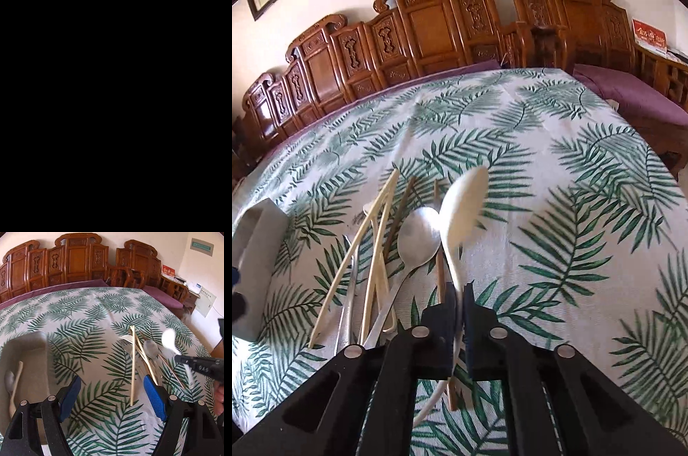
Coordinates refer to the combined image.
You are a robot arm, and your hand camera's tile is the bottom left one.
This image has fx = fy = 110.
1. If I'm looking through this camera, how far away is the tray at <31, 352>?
About 20.1 cm
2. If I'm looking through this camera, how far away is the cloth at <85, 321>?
About 30.8 cm
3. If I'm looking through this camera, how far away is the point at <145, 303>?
About 48.6 cm
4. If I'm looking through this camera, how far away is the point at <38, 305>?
About 36.4 cm
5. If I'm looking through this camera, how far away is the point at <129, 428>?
About 13.5 cm
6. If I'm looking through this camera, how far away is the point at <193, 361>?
About 14.3 cm
